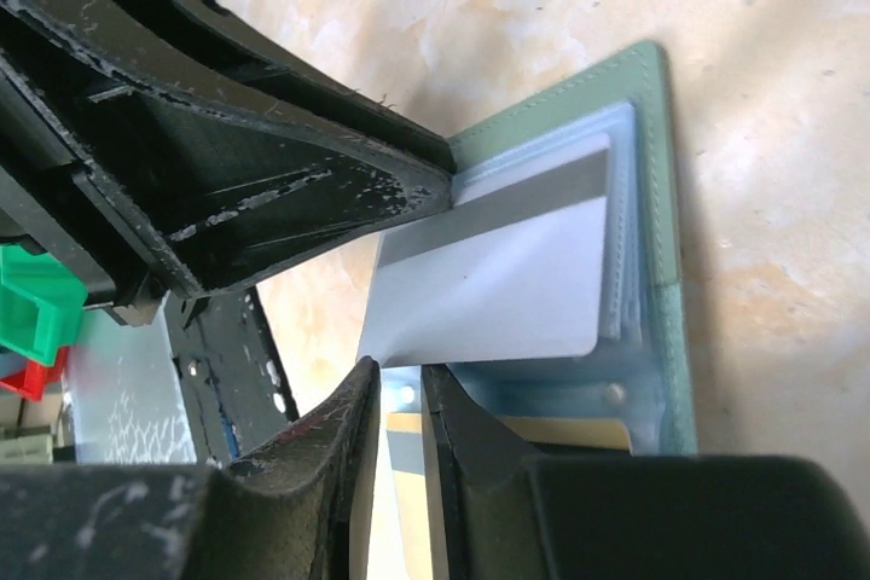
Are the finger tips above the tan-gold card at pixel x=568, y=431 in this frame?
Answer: Yes.
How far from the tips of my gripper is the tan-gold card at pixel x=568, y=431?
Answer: I estimate 5.0 centimetres.
